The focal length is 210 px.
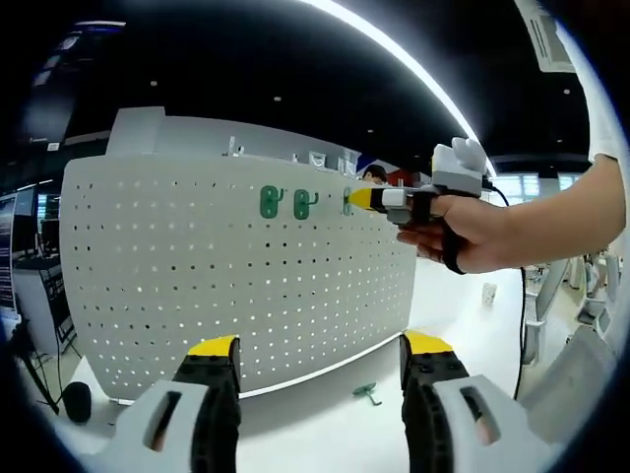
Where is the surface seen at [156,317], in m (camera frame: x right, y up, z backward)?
(-0.207, -0.099, -0.193)

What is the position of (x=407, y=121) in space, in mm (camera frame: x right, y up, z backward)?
(1403, 1870, -2679)

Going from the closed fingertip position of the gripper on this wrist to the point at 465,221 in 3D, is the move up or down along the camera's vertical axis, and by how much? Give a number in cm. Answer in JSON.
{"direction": "up", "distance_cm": 7.0}

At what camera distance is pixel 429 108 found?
7.453ft

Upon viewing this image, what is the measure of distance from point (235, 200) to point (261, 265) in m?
0.09

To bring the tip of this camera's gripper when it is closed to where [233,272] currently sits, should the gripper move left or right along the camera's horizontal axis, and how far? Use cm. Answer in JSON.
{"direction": "left", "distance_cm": 10.7}

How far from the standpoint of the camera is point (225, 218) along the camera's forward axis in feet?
0.80

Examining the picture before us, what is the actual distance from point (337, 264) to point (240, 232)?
17.0cm

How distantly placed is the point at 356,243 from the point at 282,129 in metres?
3.09

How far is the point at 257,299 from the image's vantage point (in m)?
0.27

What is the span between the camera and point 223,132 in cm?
238.4

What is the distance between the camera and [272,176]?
0.27 meters

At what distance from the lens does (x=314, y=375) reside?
0.34 metres

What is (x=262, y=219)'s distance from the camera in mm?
272

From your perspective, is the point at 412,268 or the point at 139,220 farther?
the point at 412,268

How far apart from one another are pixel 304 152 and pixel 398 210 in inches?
124.73

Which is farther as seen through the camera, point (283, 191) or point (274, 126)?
point (274, 126)

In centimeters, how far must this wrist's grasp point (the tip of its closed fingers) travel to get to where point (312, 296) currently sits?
20.5

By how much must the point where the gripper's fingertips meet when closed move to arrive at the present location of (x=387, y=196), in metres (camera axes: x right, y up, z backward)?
(0.086, 0.103, -0.114)

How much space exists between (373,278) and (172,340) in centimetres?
37.2

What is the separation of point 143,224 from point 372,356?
0.49 m

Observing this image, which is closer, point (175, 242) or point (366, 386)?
point (175, 242)

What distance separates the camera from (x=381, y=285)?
42.6 cm

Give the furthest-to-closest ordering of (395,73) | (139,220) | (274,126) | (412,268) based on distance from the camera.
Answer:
(274,126) > (395,73) > (412,268) > (139,220)

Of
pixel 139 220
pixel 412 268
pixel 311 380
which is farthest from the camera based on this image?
pixel 412 268

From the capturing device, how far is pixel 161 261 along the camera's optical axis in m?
0.20

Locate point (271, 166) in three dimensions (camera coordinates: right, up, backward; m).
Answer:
(-0.065, 0.103, -0.272)
